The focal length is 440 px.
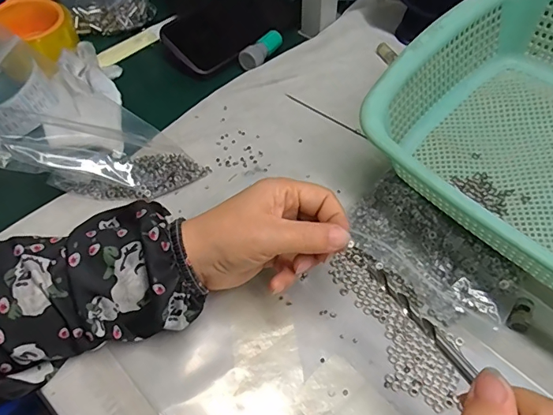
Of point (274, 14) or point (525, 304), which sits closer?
point (525, 304)

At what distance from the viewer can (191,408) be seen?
11.18 inches

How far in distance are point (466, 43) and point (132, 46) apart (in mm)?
376

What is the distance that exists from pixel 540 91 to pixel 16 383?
18.69 inches

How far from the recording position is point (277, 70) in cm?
49.0

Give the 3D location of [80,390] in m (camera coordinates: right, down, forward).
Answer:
(-0.130, 0.121, 0.290)

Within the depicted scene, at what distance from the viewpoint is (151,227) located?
274 millimetres

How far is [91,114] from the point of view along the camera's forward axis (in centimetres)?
46.3

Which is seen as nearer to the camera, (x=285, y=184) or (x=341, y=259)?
(x=285, y=184)

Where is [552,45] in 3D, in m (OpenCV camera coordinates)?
(0.244, -0.144, 0.395)

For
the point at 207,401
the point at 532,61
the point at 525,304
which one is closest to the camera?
the point at 207,401

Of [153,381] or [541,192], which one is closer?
[153,381]

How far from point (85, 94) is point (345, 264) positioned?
32.6 cm

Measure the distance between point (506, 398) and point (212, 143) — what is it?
0.32m

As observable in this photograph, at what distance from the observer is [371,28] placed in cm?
54.3

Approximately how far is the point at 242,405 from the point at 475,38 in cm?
35.3

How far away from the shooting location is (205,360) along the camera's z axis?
0.30 metres

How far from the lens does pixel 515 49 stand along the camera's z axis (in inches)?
16.09

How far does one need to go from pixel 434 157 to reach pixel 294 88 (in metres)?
0.18

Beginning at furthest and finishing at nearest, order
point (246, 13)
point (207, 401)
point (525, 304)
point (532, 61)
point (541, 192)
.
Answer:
point (246, 13)
point (532, 61)
point (541, 192)
point (525, 304)
point (207, 401)

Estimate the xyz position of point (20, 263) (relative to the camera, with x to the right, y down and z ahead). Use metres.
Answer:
(-0.157, 0.035, 0.268)

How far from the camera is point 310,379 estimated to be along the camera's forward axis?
295 millimetres

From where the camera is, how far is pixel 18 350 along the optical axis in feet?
0.88
